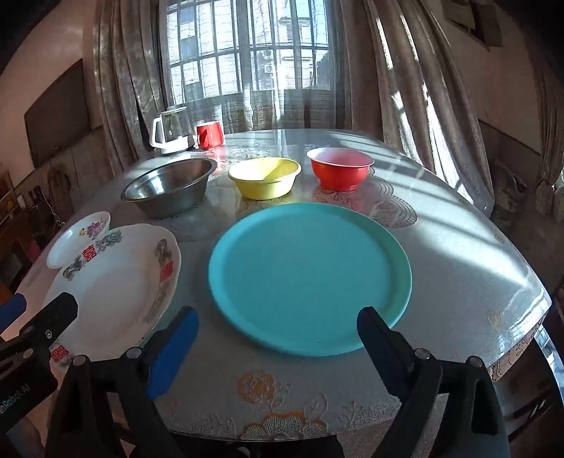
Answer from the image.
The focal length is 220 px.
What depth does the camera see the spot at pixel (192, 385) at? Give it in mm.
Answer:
It's 129 mm away.
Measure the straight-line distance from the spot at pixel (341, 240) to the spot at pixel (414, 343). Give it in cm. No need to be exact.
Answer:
Around 14 cm, point to point.
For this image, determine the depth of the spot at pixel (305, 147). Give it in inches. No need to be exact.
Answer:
Estimated at 23 in.
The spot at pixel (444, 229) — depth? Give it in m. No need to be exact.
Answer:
The depth is 0.26 m.
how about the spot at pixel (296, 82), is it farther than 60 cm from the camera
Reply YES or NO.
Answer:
YES
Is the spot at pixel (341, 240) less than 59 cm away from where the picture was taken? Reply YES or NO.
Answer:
YES
